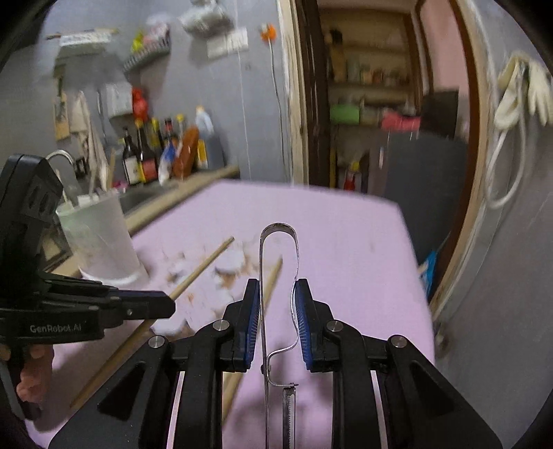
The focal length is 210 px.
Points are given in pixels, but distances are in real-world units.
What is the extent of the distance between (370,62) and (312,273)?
2003mm

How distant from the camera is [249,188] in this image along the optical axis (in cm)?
51.7

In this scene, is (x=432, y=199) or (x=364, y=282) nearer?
(x=364, y=282)

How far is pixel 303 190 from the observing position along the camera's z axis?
18.45 inches

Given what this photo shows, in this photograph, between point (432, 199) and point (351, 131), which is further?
point (351, 131)

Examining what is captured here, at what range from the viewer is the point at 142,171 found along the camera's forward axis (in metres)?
0.678

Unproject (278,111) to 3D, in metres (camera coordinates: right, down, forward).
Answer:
(0.015, -0.401, 0.632)

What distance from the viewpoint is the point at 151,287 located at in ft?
0.774

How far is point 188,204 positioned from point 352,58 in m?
1.890

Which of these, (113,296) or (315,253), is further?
(315,253)

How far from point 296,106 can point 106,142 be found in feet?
2.668

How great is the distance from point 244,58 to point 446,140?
3.224 ft

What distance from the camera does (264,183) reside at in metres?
0.783

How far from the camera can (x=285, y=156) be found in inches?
27.89

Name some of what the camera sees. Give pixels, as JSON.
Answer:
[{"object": "metal peeler", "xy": [262, 299]}]

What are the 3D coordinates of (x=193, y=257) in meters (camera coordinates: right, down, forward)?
(-0.116, 0.038, 0.288)

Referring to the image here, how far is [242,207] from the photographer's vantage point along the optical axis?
0.419 metres

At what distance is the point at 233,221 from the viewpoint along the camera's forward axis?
37.4cm
